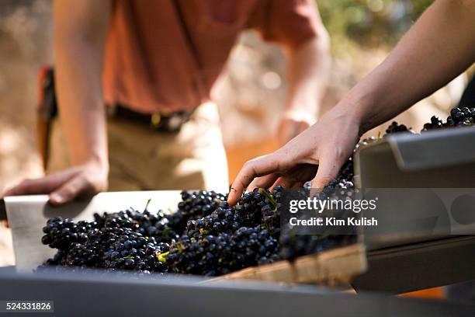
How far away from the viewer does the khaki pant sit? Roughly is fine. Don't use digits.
one hundred seventy-five centimetres

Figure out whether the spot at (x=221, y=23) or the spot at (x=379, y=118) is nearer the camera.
the spot at (x=379, y=118)

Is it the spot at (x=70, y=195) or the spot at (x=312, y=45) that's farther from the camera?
the spot at (x=312, y=45)

